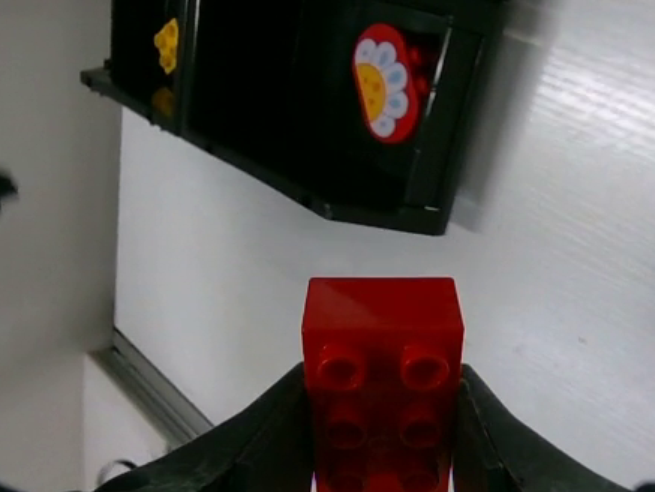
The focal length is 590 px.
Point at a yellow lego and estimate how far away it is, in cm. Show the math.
Location: (162, 36)
Edge pixels: (164, 69), (168, 23)
Apparent size = sqrt((168 - 164)**2 + (69 - 23)**2) = 46 px
Real size ~ 3.5 cm
Depth = focal length * real size / apparent size = 590 * 3.5 / 46 = 44.9 cm
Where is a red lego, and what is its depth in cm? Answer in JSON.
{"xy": [382, 339], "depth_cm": 11.3}
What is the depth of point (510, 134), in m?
0.318
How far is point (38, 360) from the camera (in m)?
0.696
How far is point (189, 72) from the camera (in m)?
0.356
